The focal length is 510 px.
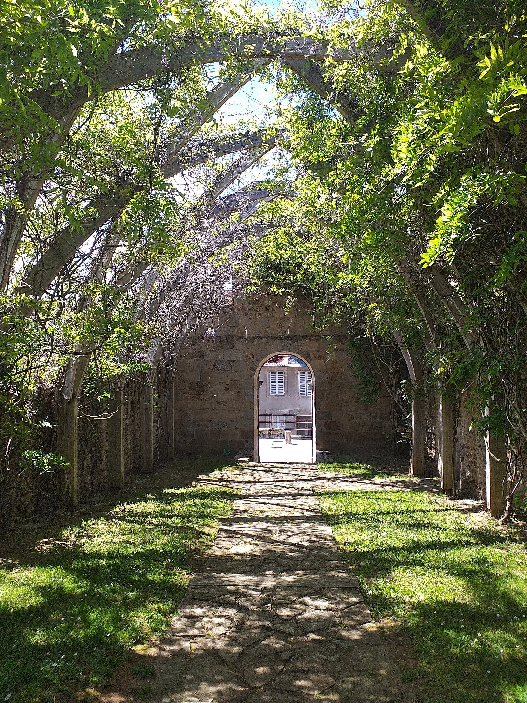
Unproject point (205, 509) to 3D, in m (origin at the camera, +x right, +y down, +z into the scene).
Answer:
(-0.71, 1.94, 6.29)

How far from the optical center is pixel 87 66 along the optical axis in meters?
2.51

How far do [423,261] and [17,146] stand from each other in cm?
263

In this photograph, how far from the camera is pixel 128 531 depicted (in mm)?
5227

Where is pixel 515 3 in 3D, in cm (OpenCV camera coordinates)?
(118, -163, 240)

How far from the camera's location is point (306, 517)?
606 centimetres

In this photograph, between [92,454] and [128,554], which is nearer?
[128,554]

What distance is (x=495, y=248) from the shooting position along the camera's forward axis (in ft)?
12.3

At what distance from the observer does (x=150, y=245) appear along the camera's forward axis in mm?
4316

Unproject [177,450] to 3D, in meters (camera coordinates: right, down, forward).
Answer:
(-2.02, 2.31, 11.98)

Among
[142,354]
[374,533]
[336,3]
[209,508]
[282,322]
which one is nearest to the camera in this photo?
[336,3]

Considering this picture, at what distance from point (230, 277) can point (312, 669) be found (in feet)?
27.6

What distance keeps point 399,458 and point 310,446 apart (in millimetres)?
6855

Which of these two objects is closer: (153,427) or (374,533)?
(374,533)

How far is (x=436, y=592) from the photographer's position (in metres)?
3.40

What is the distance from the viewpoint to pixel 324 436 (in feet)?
38.5

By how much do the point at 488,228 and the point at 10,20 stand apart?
3.12m

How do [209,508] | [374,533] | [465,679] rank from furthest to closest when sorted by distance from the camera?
[209,508] > [374,533] > [465,679]

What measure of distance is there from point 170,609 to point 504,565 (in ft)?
8.14

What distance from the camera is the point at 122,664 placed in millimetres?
2619

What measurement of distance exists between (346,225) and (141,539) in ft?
11.3

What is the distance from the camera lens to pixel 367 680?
8.12 ft

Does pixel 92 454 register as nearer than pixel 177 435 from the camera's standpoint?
Yes
